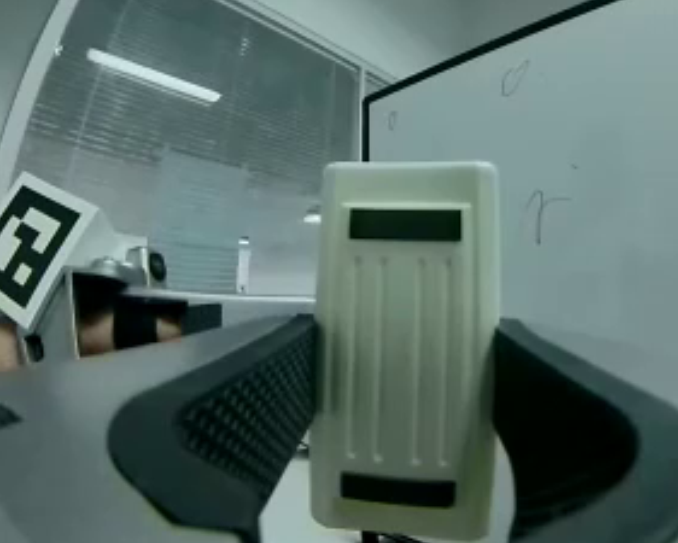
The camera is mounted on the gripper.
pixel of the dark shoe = Not in this picture.
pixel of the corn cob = Not found.
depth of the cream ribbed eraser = 10 centimeters.
